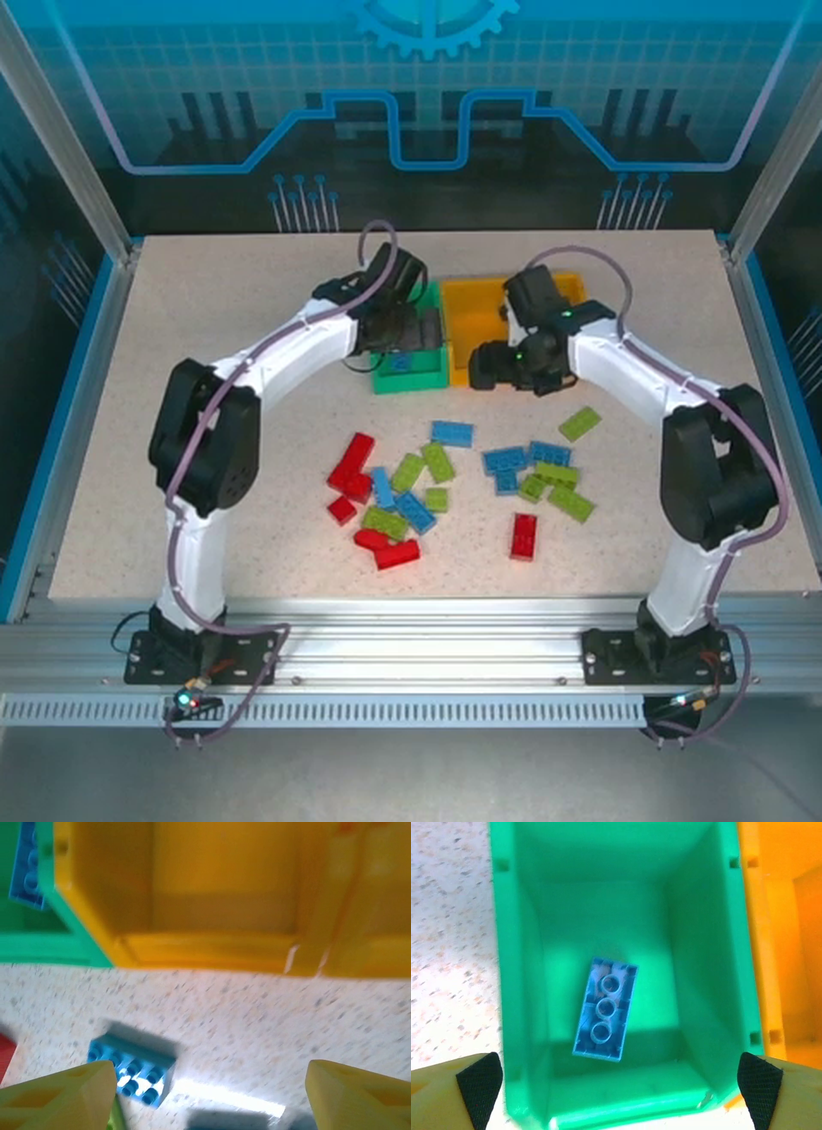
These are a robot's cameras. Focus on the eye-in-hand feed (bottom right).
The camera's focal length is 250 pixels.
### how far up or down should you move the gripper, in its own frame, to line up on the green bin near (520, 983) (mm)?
up 22

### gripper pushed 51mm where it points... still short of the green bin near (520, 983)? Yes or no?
No.

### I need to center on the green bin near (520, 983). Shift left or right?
left

